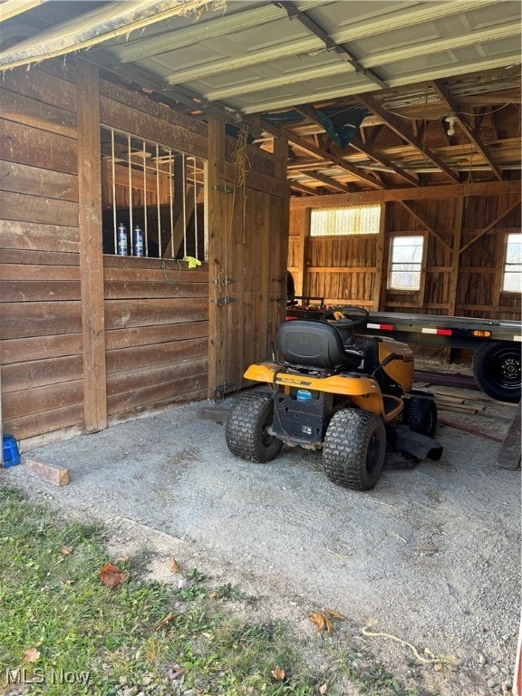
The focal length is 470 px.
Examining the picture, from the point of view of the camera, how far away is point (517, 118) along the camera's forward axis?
7.10 m

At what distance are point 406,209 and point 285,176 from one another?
5662 mm

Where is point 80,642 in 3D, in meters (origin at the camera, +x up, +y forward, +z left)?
(-1.13, 1.79, 0.69)

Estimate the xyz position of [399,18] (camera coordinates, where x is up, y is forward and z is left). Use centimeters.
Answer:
(215, 306, -90)

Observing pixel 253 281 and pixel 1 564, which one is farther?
pixel 253 281

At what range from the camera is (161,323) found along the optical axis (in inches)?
190

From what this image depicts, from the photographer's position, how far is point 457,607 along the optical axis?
2.08 metres

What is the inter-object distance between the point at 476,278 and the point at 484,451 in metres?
7.40

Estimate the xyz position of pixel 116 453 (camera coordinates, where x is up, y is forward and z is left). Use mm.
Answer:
(-852, 3773, 1167)

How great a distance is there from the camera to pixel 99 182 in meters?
3.98

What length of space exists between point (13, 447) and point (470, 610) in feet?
10.1

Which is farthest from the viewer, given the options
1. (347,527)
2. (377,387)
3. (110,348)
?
(110,348)

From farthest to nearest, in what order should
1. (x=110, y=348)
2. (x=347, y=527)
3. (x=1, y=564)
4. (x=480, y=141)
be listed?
(x=480, y=141) → (x=110, y=348) → (x=347, y=527) → (x=1, y=564)

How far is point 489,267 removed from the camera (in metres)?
10.4

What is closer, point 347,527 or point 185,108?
point 347,527

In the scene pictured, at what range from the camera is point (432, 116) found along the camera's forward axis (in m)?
6.06

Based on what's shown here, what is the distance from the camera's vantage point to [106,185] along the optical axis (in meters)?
8.56

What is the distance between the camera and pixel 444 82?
5.03 m

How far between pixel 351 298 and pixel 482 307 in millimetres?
3025

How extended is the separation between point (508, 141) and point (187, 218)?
5483 mm

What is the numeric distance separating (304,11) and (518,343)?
492cm

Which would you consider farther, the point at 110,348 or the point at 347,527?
the point at 110,348

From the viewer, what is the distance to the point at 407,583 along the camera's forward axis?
225 cm
